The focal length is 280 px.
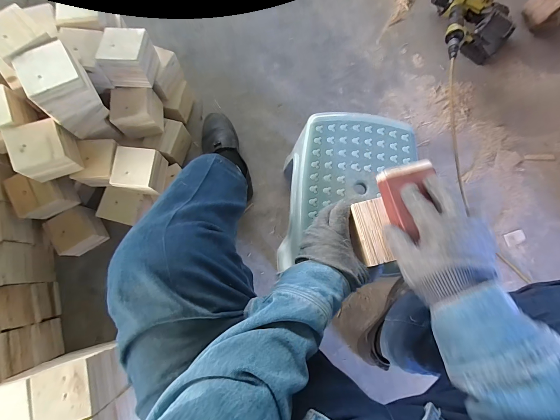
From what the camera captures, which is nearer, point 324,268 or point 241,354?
point 241,354

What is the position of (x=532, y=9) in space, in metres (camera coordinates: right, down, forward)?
(0.835, -0.666, 0.916)

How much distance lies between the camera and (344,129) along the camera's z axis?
0.526 m

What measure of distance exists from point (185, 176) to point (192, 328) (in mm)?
327

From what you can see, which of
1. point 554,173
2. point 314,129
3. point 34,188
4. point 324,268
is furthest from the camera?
point 554,173

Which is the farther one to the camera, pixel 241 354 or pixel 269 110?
pixel 269 110

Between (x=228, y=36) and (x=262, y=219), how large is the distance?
65.1 cm

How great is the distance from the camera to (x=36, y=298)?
70.6cm

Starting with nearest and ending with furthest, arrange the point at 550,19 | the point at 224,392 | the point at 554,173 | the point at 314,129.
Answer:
the point at 224,392 → the point at 314,129 → the point at 554,173 → the point at 550,19

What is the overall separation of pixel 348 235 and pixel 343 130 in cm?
22.4

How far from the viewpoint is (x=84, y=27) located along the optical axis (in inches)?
26.62

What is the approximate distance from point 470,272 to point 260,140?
0.673 metres

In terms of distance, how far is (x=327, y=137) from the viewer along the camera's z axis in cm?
52.1

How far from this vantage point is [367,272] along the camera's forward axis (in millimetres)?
400

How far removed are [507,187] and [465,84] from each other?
0.347 m

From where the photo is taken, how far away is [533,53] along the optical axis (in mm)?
915

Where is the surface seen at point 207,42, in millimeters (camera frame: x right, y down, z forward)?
(-244, -561, 925)

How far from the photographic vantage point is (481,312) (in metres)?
0.271

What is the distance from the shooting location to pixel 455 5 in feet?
2.833

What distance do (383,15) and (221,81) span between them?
60.2 cm

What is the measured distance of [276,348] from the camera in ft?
0.968

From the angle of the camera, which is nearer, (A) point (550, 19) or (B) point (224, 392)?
(B) point (224, 392)

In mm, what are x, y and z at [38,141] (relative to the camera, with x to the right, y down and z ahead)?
(-519, -147, 595)
